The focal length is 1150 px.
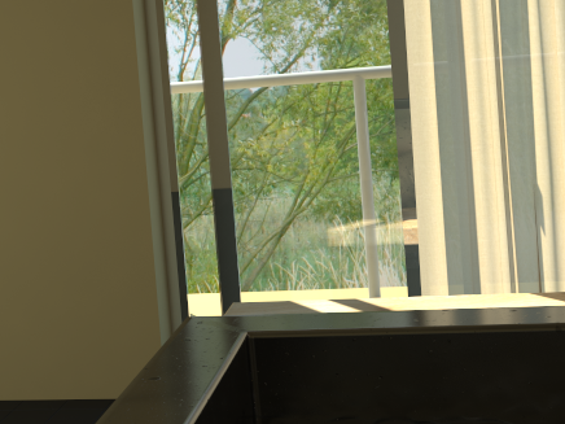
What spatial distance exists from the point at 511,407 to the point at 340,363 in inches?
7.8

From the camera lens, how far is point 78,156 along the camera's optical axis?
368 cm

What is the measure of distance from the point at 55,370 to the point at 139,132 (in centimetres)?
84

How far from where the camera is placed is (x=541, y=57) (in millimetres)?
3439

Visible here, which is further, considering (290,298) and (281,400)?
(290,298)

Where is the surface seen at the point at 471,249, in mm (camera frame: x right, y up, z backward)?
(556, -108, -3531)

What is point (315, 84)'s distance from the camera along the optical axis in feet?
12.2

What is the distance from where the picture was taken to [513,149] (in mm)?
3485

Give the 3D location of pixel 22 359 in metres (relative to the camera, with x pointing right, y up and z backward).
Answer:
(-0.86, -0.49, -3.80)

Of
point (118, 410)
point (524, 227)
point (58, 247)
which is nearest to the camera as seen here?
point (118, 410)

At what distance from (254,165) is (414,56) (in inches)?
25.8

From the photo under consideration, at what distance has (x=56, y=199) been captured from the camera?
146 inches

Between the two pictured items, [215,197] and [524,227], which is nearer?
[524,227]

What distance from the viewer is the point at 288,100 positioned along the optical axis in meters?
3.74

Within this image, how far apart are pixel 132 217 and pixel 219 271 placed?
14.4 inches

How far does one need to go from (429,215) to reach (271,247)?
57 cm

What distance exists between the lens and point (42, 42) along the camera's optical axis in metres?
3.64

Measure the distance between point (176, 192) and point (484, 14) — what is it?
1.14 meters

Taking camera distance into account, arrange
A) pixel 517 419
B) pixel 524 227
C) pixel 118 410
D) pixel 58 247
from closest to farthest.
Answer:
pixel 118 410 → pixel 517 419 → pixel 524 227 → pixel 58 247

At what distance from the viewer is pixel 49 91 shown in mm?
3661

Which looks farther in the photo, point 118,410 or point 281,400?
point 281,400

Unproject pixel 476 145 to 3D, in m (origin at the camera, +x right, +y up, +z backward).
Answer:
(0.57, 0.20, -3.49)

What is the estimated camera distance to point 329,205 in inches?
149
